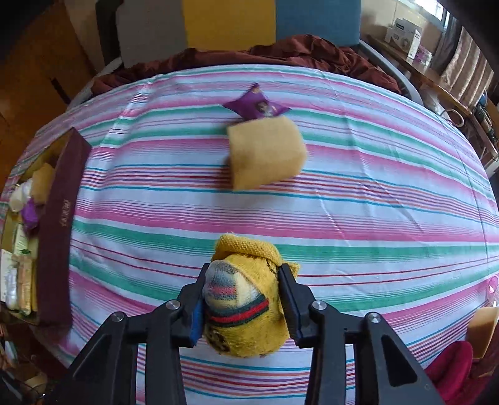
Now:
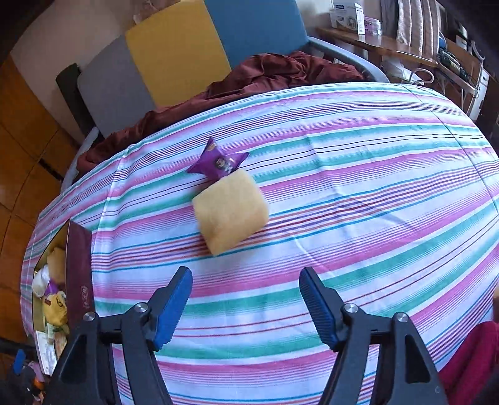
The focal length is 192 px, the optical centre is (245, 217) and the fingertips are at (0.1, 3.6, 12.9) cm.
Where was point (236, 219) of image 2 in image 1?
[272, 158]
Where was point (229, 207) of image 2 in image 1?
[267, 145]
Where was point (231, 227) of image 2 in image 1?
[264, 164]
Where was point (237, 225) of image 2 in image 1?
[271, 164]
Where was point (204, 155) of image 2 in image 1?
[247, 95]
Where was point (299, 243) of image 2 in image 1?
[324, 204]
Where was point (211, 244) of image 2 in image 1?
[236, 175]
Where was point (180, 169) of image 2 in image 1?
[211, 104]
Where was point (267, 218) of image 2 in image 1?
[299, 169]
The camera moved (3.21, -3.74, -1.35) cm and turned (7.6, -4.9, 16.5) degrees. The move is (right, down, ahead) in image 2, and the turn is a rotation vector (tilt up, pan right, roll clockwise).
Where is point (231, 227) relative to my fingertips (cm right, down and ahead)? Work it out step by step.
Same point in image 1: (264, 164)
Lens distortion: small
Corrected for the turn = (264, 164) rotated by (-7.6, 4.9, -16.5) degrees = (268, 184)
Disparity in y = 184 - 227 = -43 px
Pixels from centre = 184 - 217 = -33 px
Depth = (focal length · move down - pixels from centre · move ahead) / disparity = (192 · (-3.74) - (-33) · (-1.35)) / (-43) = (-718.08 - 44.55) / (-43) = -762.63 / (-43) = 17.7 cm
Right of the camera = (x - centre x) · depth / focal length = (231 - 245) · 17.7 / 192 = -1.3 cm
Down from the camera = (y - centre y) · depth / focal length = (227 - 217) · 17.7 / 192 = 0.9 cm
Offset = (right, down, depth) - fingertips = (-1.3, 0.9, 17.7) - (0.1, 3.6, 12.9) = (-1.4, -2.7, 4.8) cm
Would closing now pinch that exact spot? no
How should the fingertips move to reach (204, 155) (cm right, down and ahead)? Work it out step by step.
Same point in image 1: (247, 95)
Lens distortion: too large to triangulate
Depth by eye ≈ 21.8 cm
Right of the camera ≈ -4.9 cm
Down from the camera ≈ -7.3 cm
Offset = (right, down, depth) - fingertips = (-4.9, -7.3, 21.8) - (0.1, 3.6, 12.9) = (-5.0, -10.9, 8.9) cm
Would closing now pinch that exact spot? no
